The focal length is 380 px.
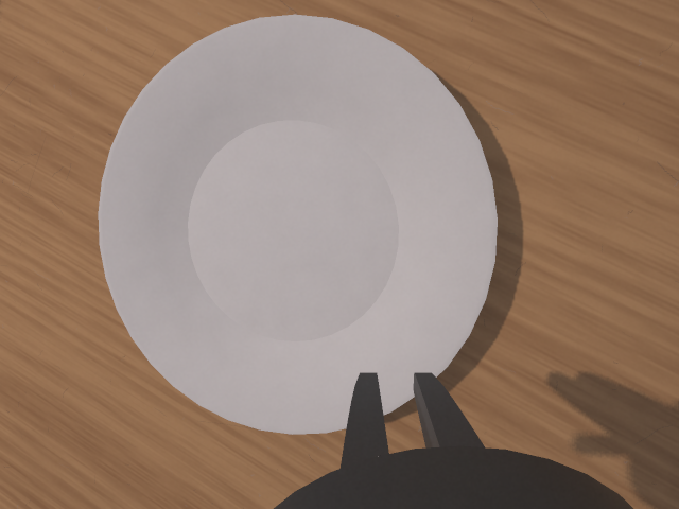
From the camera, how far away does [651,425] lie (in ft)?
0.696

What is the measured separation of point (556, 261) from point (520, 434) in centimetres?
10.5

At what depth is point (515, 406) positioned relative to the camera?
22.6cm

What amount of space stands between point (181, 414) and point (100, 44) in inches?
10.31

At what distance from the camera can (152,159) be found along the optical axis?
24.3 centimetres

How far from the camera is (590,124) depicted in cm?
20.5

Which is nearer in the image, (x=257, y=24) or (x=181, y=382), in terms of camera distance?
(x=257, y=24)

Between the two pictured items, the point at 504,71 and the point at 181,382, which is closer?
the point at 504,71

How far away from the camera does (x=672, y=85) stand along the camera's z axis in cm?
19.6

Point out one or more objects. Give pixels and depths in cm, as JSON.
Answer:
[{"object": "plate", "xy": [296, 222], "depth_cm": 23.9}]

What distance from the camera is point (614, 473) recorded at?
218mm

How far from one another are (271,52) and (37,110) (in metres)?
0.186

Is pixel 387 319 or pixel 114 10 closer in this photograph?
pixel 387 319

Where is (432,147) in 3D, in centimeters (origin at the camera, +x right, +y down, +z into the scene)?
(5.0, -5.8, 20.8)

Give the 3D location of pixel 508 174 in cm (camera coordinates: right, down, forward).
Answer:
(9.5, -4.5, 21.5)

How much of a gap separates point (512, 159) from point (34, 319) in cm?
35.4

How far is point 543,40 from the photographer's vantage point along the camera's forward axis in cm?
20.6

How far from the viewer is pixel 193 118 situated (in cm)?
23.8
